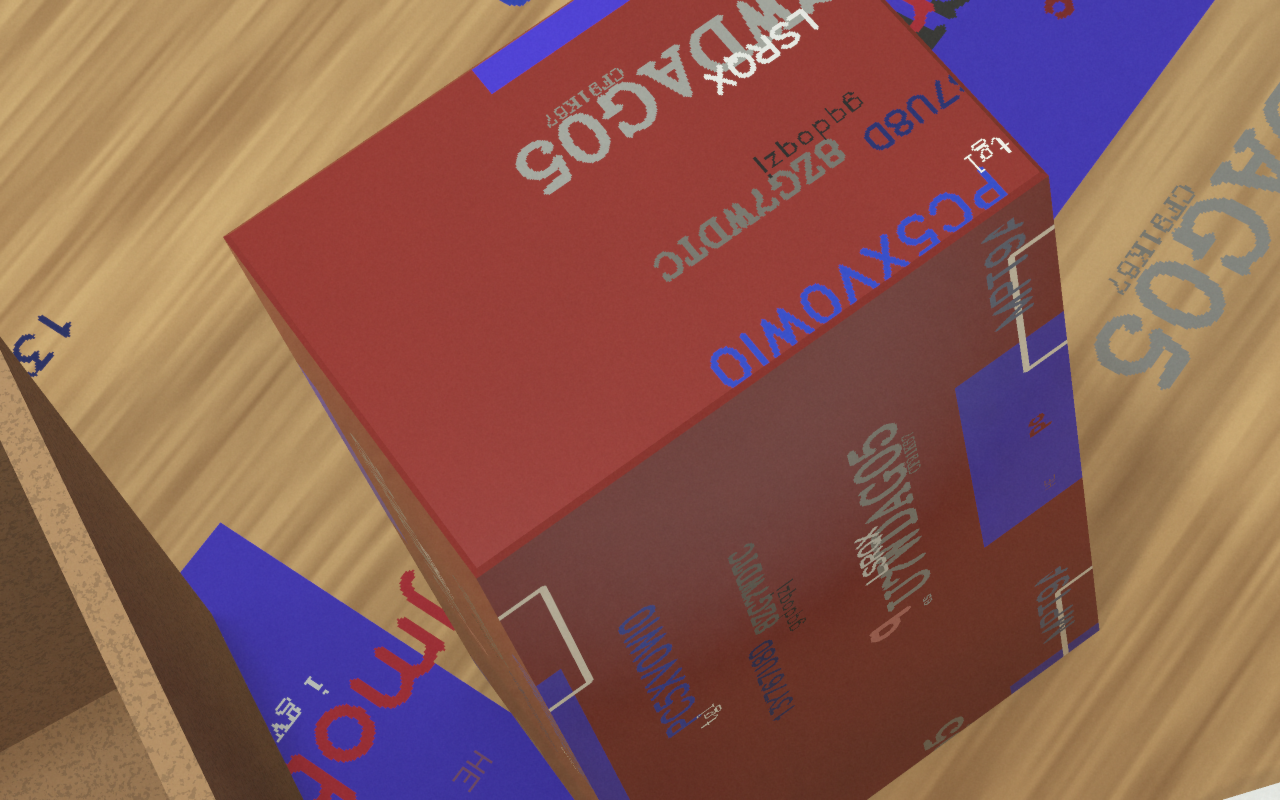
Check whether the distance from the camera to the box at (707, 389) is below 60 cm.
Yes.
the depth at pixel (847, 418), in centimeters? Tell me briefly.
Looking through the camera, pixel (847, 418) is about 43.2 cm away.
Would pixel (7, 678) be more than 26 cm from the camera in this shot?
Yes.
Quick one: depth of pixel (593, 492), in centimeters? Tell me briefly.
The camera's distance to pixel (593, 492) comes out to 40.5 cm.
